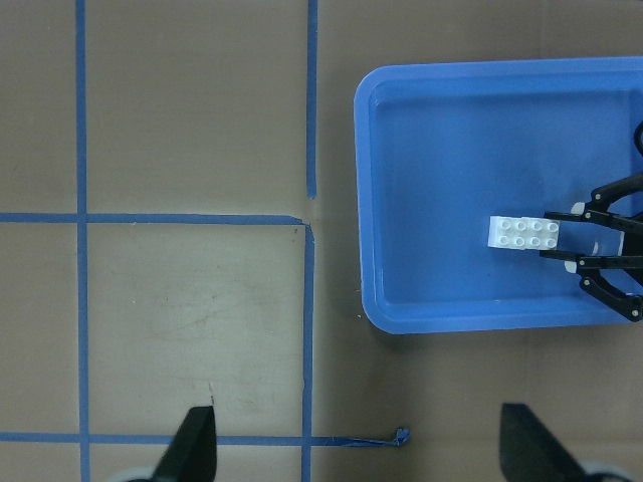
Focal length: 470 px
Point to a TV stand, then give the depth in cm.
I can't see the TV stand here.
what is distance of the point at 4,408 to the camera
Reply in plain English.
Depth: 50.2 centimeters.
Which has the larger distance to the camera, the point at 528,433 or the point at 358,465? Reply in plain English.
It's the point at 358,465.
